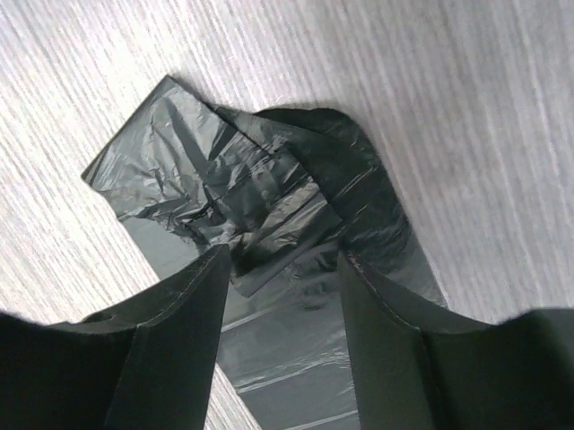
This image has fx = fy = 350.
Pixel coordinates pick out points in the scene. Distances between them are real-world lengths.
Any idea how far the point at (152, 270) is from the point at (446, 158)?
0.139 metres

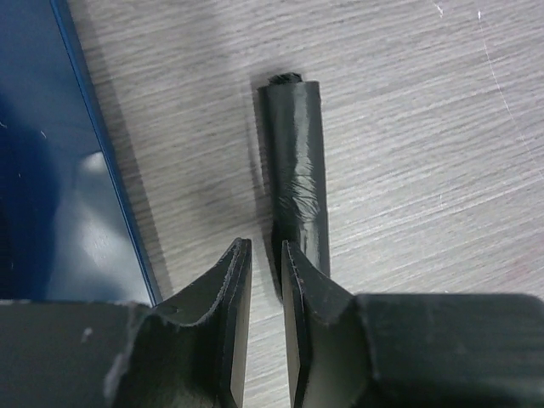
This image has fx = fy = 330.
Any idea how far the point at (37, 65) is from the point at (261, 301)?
0.146 metres

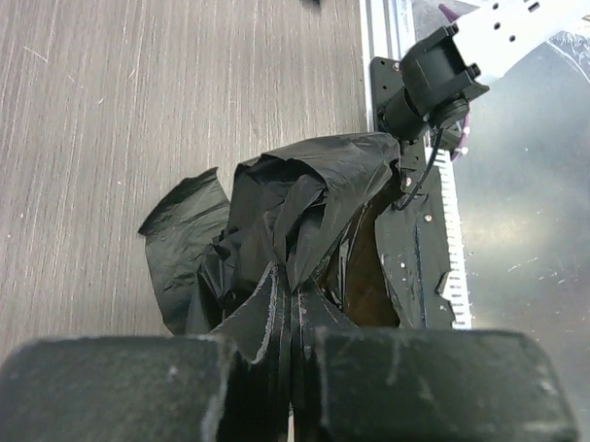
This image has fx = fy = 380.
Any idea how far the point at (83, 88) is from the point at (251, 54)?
0.199 metres

